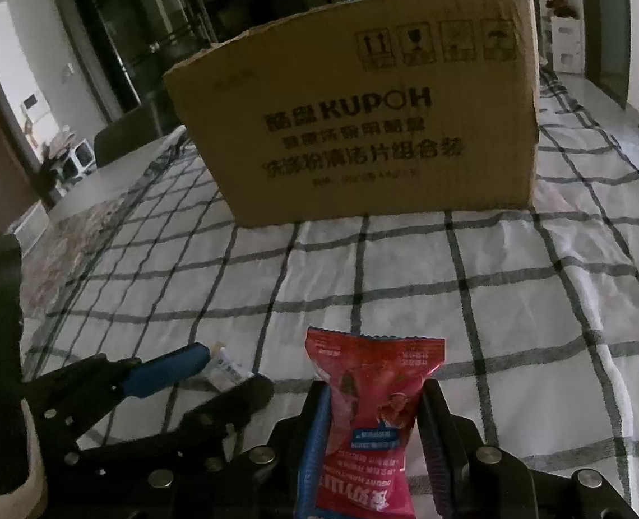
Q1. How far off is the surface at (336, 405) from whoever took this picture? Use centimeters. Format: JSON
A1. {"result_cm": 10.9}

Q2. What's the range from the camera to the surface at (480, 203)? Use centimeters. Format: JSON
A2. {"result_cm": 21.3}

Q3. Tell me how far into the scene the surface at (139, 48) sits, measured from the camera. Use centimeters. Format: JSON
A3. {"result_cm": 148.9}

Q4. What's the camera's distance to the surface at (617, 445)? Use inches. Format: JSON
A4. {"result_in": 3.3}

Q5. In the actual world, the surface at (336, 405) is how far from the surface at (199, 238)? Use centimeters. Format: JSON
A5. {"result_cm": 25.1}

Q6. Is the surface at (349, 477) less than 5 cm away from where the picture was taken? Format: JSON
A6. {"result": false}

